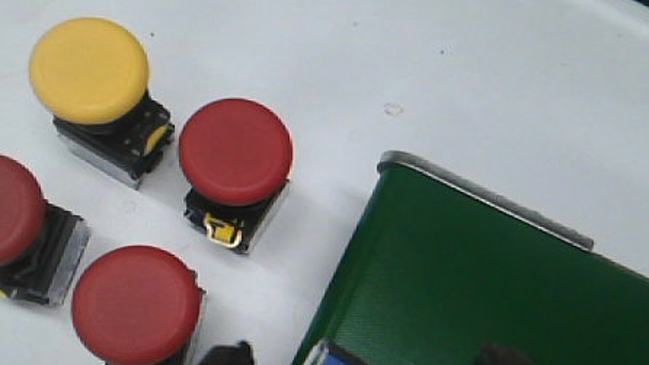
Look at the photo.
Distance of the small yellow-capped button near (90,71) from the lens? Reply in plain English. The small yellow-capped button near (90,71) is at a depth of 23.9 cm.
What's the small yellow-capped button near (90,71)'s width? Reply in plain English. The width across the small yellow-capped button near (90,71) works out to 3.8 cm.
